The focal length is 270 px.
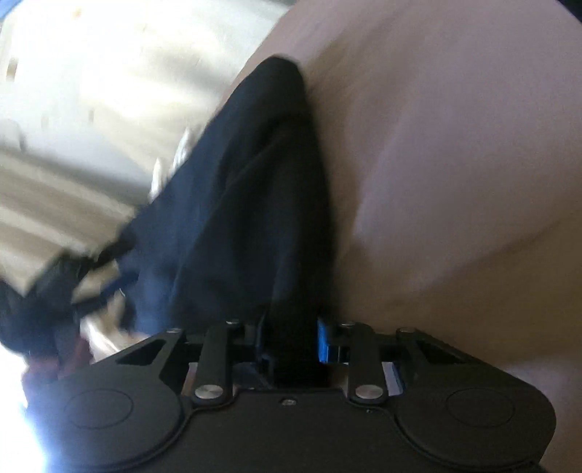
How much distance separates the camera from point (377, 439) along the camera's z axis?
0.140 feet

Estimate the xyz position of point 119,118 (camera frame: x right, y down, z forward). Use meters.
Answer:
(-0.649, -0.507, 0.766)

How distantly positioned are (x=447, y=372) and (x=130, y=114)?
3.585ft

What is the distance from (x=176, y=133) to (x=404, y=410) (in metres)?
1.07

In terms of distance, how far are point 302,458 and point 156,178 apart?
2.061ft

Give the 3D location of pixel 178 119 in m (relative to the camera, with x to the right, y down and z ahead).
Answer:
(-0.418, -0.491, 0.840)

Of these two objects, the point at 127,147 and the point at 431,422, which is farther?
the point at 127,147

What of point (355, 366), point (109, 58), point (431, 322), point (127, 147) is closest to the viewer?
point (355, 366)

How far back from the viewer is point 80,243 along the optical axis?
38.52 inches

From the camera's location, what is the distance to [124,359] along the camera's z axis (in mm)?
68

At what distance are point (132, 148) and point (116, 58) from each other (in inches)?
15.03

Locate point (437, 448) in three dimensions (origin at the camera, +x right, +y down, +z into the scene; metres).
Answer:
(0.027, 0.037, 0.037)

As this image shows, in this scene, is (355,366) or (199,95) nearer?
(355,366)

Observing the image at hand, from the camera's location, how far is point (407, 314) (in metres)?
0.12

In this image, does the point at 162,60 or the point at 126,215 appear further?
the point at 126,215

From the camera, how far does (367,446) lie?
4.1 centimetres

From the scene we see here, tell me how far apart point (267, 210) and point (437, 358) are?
12.8 cm

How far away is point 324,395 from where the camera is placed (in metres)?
0.06

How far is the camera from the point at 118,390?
50mm

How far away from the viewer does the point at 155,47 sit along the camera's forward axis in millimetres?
611

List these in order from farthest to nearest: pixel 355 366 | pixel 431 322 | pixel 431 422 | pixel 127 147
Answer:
pixel 127 147, pixel 431 322, pixel 355 366, pixel 431 422

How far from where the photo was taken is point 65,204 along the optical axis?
1.01 meters

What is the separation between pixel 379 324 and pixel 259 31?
0.94 meters
